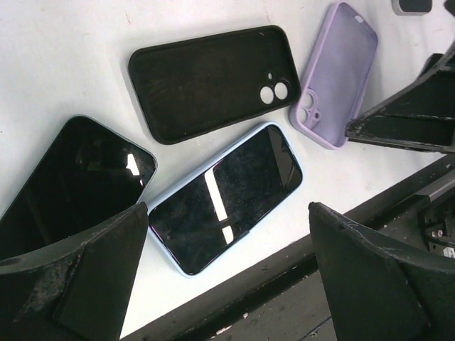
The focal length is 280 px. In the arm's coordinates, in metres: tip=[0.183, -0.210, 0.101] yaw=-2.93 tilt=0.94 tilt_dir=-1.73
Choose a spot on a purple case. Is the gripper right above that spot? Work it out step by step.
Purple case: at (337, 72)
Spot straight below the gripper: (182, 192)
Gap right in the image ~ 0.180 m
Gap up in the image ~ 0.123 m
Image right, in the arm's axes = (cos(yaw), sin(yaw)) = (cos(-2.93), sin(-2.93)) = (-0.978, -0.210)
Image up, in the arm's axes = (-sin(yaw), cos(yaw)) = (0.210, -0.978)
Move = gap right * image right + gap up * image up = 0.180 * (-0.978, -0.210) + 0.123 * (0.210, -0.978) = (-0.150, -0.158) m
Goal = tip + move = (0.183, -0.210) + (-0.150, -0.158) = (0.033, -0.368) m
Length of the move = sqrt((-0.150)**2 + (-0.158)**2) = 0.218 m
Lined up (within 0.02 m)? 0.218 >= 0.02, so no
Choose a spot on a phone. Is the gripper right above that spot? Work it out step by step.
Phone: at (210, 209)
Spot straight below the gripper: (182, 192)
Gap right in the image ~ 0.024 m
Gap up in the image ~ -0.015 m
Image right, in the arm's axes = (cos(yaw), sin(yaw)) = (cos(-2.93), sin(-2.93)) = (-0.978, -0.210)
Image up, in the arm's axes = (-sin(yaw), cos(yaw)) = (0.210, -0.978)
Move = gap right * image right + gap up * image up = 0.024 * (-0.978, -0.210) + (-0.015) * (0.210, -0.978) = (-0.027, 0.010) m
Goal = tip + move = (0.183, -0.210) + (-0.027, 0.010) = (0.156, -0.200) m
Length of the move = sqrt((-0.027)**2 + 0.010**2) = 0.029 m
Lined up (within 0.02 m)? 0.029 >= 0.02, so no
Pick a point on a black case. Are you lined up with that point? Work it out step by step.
Black case: at (197, 87)
Spot straight below the gripper: (182, 192)
Gap right in the image ~ 0.017 m
Gap up in the image ~ 0.088 m
Image right, in the arm's axes = (cos(yaw), sin(yaw)) = (cos(-2.93), sin(-2.93)) = (-0.978, -0.210)
Image up, in the arm's axes = (-sin(yaw), cos(yaw)) = (0.210, -0.978)
Move = gap right * image right + gap up * image up = 0.017 * (-0.978, -0.210) + 0.088 * (0.210, -0.978) = (0.002, -0.090) m
Goal = tip + move = (0.183, -0.210) + (0.002, -0.090) = (0.185, -0.300) m
Length of the move = sqrt(0.002**2 + (-0.090)**2) = 0.090 m
Lined up (within 0.02 m)? 0.090 >= 0.02, so no
